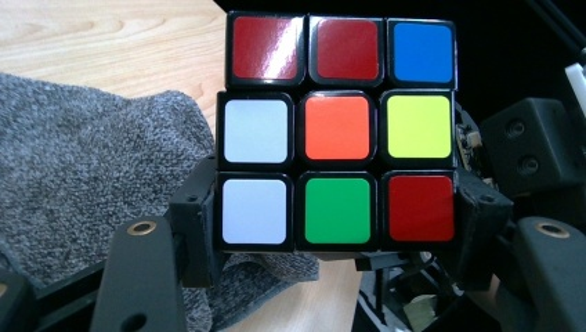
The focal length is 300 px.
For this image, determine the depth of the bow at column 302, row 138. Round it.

can't see any bow

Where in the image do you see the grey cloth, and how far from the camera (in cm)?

column 89, row 181, 16 cm

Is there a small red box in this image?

nope

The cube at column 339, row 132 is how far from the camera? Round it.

8 cm

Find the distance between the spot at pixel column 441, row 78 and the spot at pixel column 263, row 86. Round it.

5 cm

